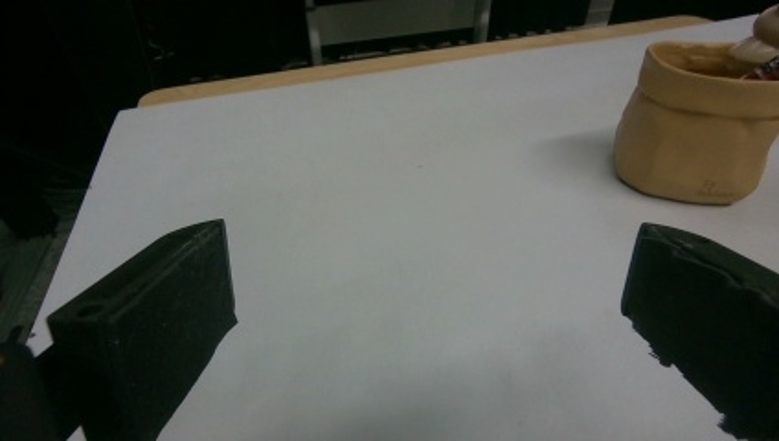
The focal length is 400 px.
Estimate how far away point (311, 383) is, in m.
0.170
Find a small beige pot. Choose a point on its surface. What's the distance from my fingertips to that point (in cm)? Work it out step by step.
Where the fingertips would meet: pixel (423, 247), depth ~ 11.4 cm
Small beige pot: pixel (699, 124), depth ~ 22.1 cm
Forward = object depth - fingertip depth = 22.1 - 11.4 = 10.7 cm
Right of the fingertips ~ 16.3 cm
Down from the fingertips ~ -6.2 cm
Total distance = sqrt(forward**2 + right**2 + down**2) = sqrt(10.7**2 + 16.3**2 + (-6.2)**2) = 20.5 cm
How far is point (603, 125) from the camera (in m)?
0.329
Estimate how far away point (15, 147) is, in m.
1.083
